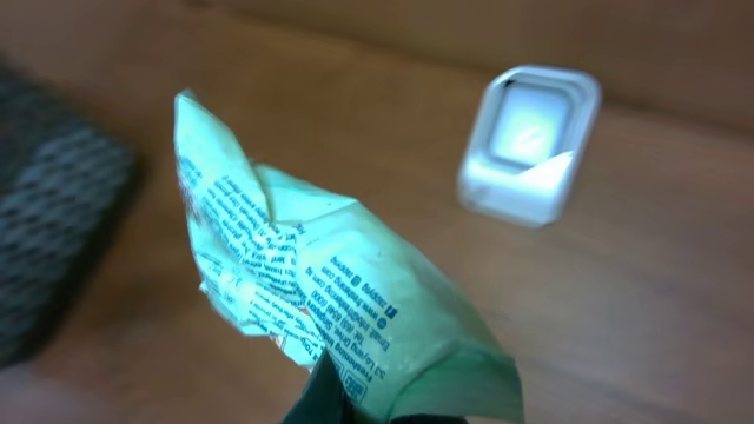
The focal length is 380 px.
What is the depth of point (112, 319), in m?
0.52
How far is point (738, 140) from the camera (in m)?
0.34
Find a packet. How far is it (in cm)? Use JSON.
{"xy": [318, 282], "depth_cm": 8.2}
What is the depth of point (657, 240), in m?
0.34
